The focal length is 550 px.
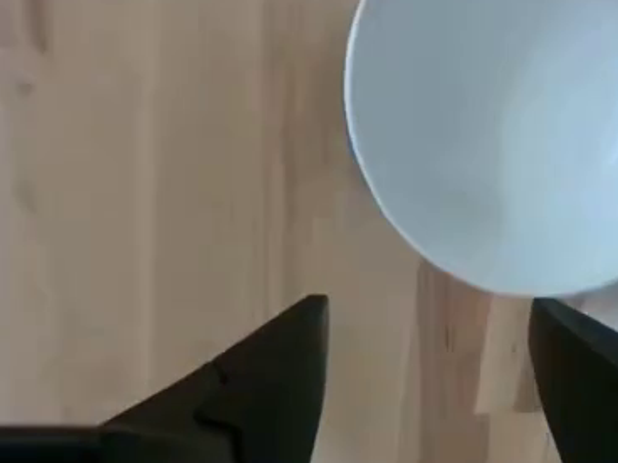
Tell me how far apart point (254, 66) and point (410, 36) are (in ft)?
0.250

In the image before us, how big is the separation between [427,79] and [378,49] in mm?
30

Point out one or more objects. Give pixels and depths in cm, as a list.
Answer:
- top white bowl (555,99): 24.7 cm

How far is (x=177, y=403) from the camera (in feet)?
0.221

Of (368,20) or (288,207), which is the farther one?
(288,207)

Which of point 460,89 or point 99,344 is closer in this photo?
point 460,89

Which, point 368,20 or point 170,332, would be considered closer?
point 368,20

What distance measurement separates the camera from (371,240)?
281 mm

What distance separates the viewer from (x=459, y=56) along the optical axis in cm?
23.5

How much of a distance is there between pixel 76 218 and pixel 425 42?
0.589ft

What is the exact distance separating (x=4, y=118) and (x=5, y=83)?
0.015 metres

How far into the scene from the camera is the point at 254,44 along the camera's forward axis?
10.10 inches

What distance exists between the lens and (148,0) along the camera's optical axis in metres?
0.251

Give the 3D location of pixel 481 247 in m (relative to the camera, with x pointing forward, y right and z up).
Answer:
(0.230, 0.075, -0.007)

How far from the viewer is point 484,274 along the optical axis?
8.65 inches

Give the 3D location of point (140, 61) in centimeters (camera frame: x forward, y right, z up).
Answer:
(25.7, -7.4, 7.7)

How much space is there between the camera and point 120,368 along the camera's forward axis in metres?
0.290

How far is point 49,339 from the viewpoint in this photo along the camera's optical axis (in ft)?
0.935
